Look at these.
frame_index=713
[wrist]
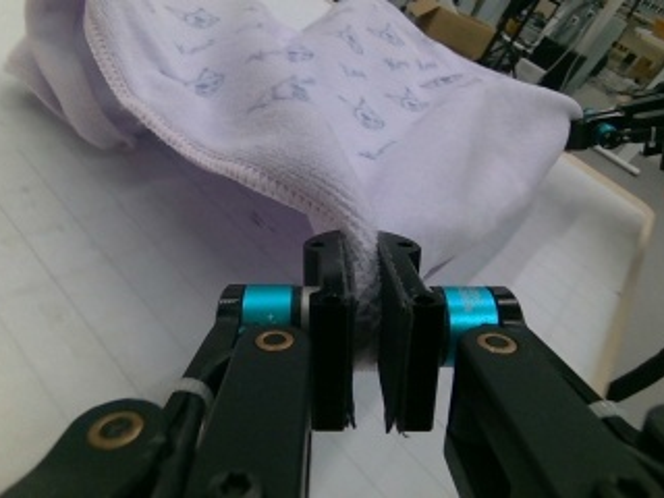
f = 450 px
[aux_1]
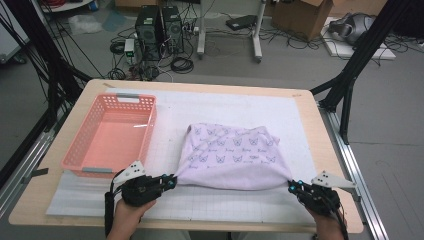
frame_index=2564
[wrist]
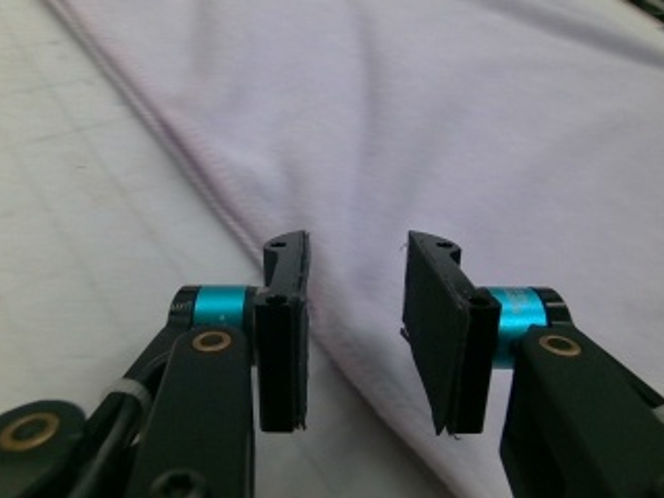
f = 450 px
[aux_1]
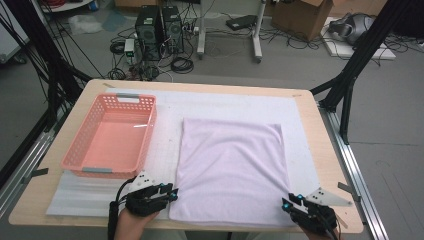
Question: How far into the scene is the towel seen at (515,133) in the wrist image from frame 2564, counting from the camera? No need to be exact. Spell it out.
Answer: Twenty-one centimetres

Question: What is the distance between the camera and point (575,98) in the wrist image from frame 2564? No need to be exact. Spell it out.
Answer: Twenty-six centimetres

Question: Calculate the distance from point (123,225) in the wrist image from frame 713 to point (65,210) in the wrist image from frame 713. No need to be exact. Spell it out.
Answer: Two centimetres

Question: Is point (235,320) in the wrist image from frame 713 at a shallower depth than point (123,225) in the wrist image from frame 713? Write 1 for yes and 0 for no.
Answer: 1

